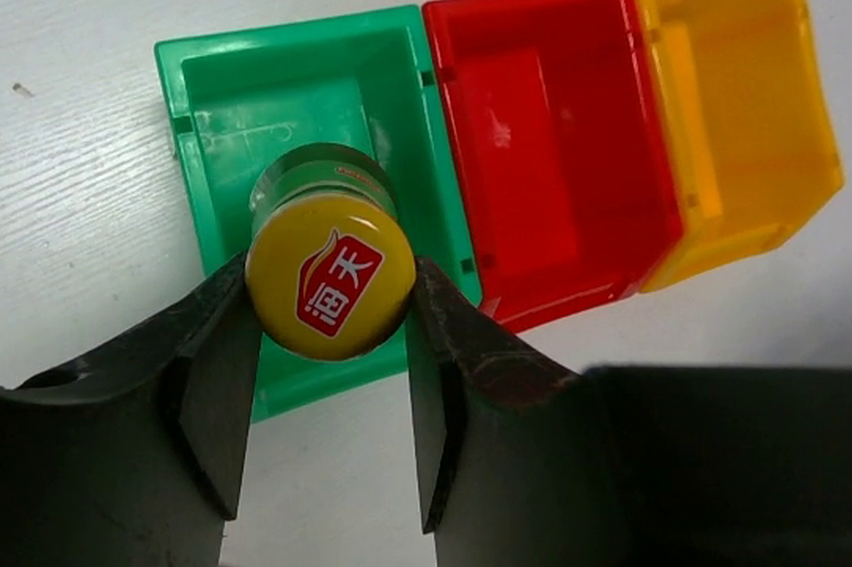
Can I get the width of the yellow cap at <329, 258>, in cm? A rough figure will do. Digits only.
3
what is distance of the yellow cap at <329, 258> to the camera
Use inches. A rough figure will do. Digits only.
5
